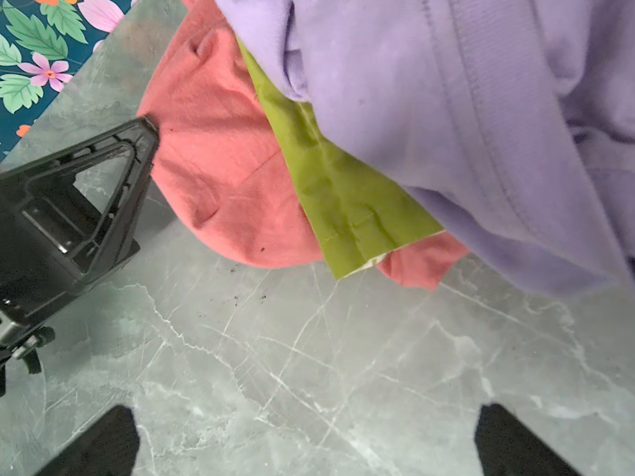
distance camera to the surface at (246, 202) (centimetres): 20.3
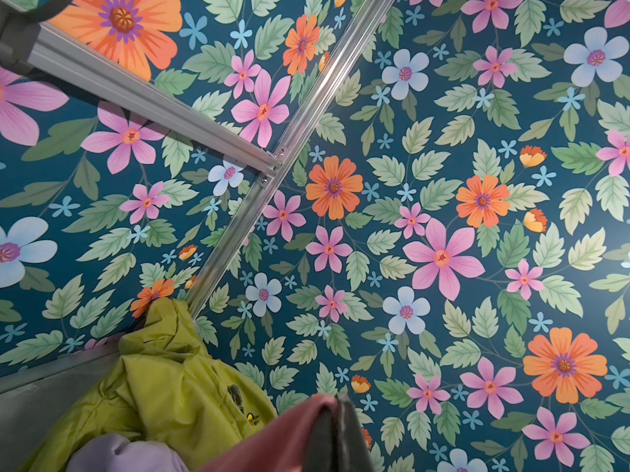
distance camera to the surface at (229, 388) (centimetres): 50.2
